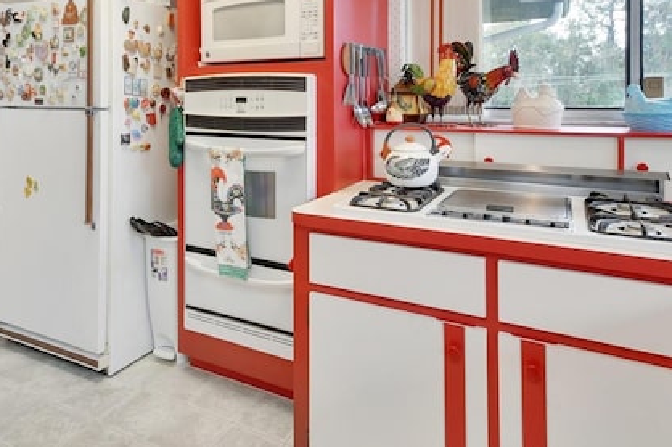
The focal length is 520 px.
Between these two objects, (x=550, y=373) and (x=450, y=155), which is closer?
(x=550, y=373)

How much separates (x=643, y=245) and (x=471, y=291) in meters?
0.41

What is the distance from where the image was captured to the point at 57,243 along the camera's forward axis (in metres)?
2.41

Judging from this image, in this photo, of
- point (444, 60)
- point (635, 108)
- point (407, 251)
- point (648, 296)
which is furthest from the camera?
point (444, 60)

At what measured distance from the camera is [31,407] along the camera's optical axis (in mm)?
2167

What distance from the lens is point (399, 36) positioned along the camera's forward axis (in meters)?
2.44

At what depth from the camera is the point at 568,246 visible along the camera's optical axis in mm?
1304

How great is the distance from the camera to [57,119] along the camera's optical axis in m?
2.32

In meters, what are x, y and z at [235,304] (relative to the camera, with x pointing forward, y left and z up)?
(2.27, 0.44, -0.35)

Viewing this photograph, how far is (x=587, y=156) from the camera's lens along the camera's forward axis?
75.5 inches

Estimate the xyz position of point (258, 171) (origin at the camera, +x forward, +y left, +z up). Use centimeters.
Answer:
(213, 32, 22)

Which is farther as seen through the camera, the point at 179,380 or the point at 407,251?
the point at 179,380

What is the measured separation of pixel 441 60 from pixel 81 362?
216cm

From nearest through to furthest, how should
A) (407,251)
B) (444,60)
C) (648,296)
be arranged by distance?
1. (648,296)
2. (407,251)
3. (444,60)

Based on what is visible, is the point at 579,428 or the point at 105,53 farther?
the point at 105,53

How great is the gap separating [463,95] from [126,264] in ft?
5.75

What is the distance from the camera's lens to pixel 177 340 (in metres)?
2.51

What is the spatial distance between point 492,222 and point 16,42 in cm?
236

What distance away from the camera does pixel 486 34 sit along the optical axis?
7.75ft

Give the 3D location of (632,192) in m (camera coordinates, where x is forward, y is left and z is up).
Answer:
(1.82, -0.99, 0.11)

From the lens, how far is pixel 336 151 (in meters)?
2.03

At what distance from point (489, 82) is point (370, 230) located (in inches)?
41.7

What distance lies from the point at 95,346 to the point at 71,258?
1.38ft
